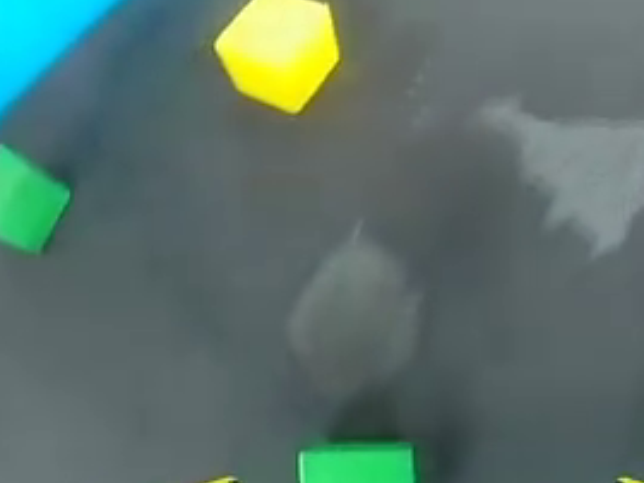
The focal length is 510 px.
Tell me the distance from the viewpoint to the surface at (167,263). Give it in cm.
17.7

What distance is the surface at (270,90) from the camera at in cm?
17.8

From the camera, how far is the surface at (392,25) in cm?
18.8

